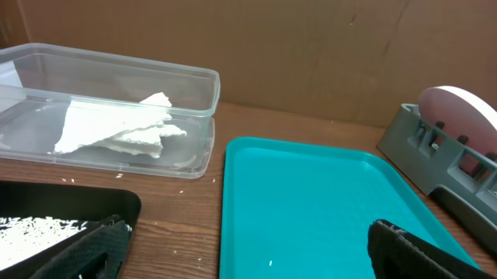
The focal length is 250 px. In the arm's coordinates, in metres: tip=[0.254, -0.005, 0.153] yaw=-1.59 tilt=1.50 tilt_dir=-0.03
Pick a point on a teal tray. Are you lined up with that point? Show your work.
Teal tray: at (307, 194)
Spot straight below the gripper: below the picture
Offset right in the picture ≈ 0.117 m
Offset up in the picture ≈ 0.216 m
Picture right, in the arm's axes = (cos(yaw), sin(yaw)) = (cos(-1.59), sin(-1.59)) = (-0.019, -1.000)
Picture up, in the arm's axes = (-sin(yaw), cos(yaw)) = (1.000, -0.019)
Move = offset right * picture right + offset up * picture up = 0.117 * (-0.019, -1.000) + 0.216 * (1.000, -0.019) = (0.214, -0.121) m
Goal = tip + move = (0.254, -0.005) + (0.214, -0.121) = (0.468, -0.126) m
Distance to move = sqrt(0.214^2 + (-0.121)^2) = 0.246 m
Lined up (within 0.02 m)? 0.246 >= 0.02, so no
